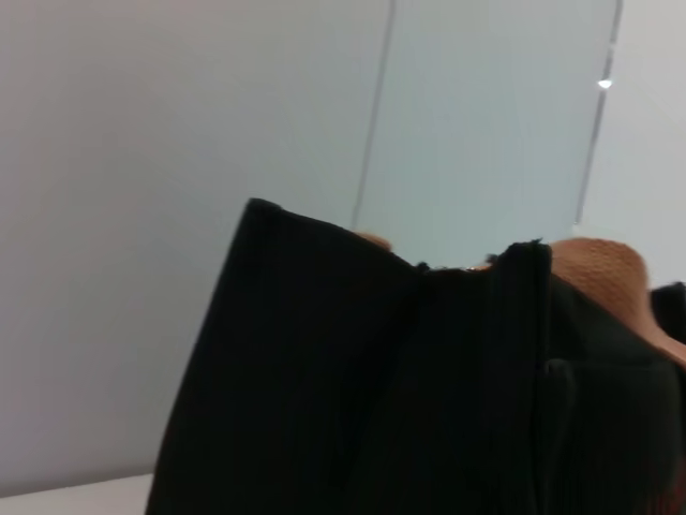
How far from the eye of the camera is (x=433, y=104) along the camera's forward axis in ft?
2.044

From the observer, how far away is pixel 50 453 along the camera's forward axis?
433mm

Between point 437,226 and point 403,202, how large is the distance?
0.064 meters

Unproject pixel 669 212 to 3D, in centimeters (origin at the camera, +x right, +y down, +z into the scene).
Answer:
(40.1, -5.8, 79.4)

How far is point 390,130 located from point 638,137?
410 millimetres

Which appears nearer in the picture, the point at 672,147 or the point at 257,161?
the point at 257,161

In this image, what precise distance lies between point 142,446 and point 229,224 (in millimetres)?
174

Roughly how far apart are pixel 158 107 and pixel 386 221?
0.247m

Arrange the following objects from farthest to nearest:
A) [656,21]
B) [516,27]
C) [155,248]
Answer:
[656,21]
[516,27]
[155,248]

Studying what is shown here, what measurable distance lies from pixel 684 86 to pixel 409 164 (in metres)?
0.415

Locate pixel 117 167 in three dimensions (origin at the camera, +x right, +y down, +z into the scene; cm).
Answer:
(-14.0, -6.0, 42.1)

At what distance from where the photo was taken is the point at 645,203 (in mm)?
813

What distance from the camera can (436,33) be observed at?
60.7 cm

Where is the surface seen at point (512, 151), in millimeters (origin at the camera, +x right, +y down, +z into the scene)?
(200, -123, 742)

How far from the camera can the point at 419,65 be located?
1.962ft

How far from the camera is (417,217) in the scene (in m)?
0.637

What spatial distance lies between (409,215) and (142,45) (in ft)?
0.988

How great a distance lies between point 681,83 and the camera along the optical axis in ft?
2.627

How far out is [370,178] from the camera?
1.902 ft

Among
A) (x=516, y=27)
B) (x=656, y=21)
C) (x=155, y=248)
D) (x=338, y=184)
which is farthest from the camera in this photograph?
(x=656, y=21)

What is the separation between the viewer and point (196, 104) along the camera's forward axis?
0.450 m

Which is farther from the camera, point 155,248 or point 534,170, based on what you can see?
point 534,170

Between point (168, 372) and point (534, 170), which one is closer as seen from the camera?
point (168, 372)
